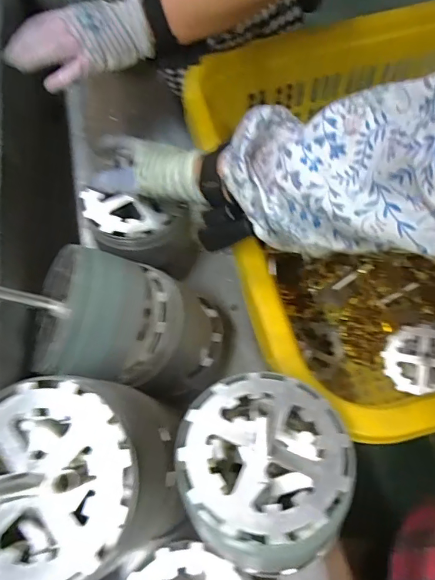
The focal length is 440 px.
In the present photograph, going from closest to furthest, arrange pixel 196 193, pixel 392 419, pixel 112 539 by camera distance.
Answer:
pixel 112 539 < pixel 392 419 < pixel 196 193

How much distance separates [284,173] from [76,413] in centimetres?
22.9

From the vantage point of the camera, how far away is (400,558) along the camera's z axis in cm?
53.4

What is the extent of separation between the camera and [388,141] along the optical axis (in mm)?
301

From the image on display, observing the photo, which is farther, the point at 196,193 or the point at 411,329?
the point at 411,329

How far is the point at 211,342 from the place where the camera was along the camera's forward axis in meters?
0.520

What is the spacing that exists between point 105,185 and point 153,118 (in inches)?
17.96

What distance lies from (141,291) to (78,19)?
322 mm

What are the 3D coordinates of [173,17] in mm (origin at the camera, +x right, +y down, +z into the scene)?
(-53, -323, 508)

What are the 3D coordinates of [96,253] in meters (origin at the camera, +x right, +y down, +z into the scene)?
(-0.122, -0.037, 0.440)

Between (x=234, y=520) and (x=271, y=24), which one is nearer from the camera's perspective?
(x=234, y=520)

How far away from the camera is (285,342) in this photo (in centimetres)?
44.7

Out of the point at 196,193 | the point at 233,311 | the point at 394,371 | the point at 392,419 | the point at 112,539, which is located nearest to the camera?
the point at 112,539

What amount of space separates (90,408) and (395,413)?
0.268m

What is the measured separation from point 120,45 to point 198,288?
1.061 feet

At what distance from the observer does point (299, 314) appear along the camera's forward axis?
2.599 ft

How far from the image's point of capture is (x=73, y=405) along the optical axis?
0.975 ft

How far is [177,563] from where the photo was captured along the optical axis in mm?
416

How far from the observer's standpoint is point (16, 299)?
0.424 metres

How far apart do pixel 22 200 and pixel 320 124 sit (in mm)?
394

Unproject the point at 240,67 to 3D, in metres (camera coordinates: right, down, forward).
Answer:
(0.036, -0.351, 0.681)

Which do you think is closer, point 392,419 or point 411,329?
point 392,419

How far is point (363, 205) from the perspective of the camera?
310mm
